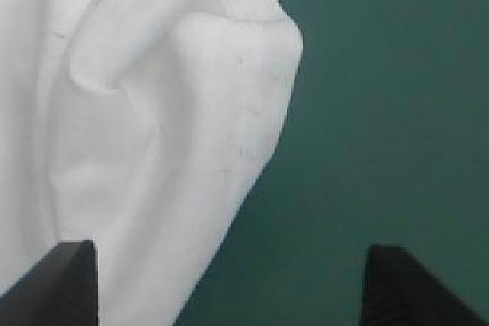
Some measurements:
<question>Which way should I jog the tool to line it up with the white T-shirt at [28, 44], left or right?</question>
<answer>left</answer>
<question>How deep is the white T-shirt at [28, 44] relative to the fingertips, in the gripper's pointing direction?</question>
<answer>6.6 in</answer>
